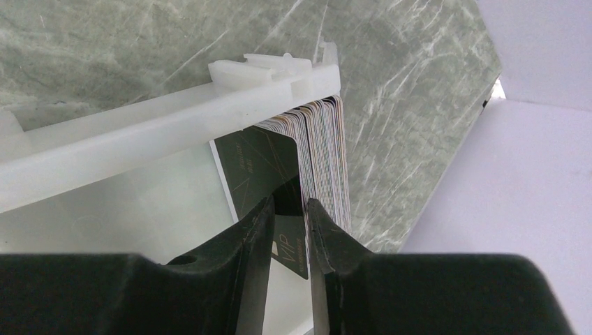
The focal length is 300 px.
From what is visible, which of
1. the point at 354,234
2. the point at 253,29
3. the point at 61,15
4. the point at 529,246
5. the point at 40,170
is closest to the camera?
the point at 40,170

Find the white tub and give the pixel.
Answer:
(140, 139)

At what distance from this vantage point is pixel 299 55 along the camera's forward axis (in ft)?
0.603

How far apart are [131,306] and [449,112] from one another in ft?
1.037

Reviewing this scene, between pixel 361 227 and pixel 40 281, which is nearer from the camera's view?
pixel 40 281

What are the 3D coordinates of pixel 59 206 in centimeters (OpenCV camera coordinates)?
(-11.2, 1.9, 13.9)

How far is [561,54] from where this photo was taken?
27.0cm

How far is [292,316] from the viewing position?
146 mm

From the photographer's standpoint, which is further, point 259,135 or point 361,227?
point 361,227

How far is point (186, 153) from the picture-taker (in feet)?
0.534

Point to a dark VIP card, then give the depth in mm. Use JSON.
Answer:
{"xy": [255, 160], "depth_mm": 146}

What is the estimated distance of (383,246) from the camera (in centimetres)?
31.1

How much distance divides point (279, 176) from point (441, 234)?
29.3 centimetres

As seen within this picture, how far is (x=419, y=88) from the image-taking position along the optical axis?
0.844 ft

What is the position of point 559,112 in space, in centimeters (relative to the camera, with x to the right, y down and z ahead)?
(28.2, -5.9, 32.7)

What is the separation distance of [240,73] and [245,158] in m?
0.042

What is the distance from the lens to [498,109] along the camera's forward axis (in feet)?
1.209

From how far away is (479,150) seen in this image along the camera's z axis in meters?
0.365

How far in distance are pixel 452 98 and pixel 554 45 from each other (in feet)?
0.306
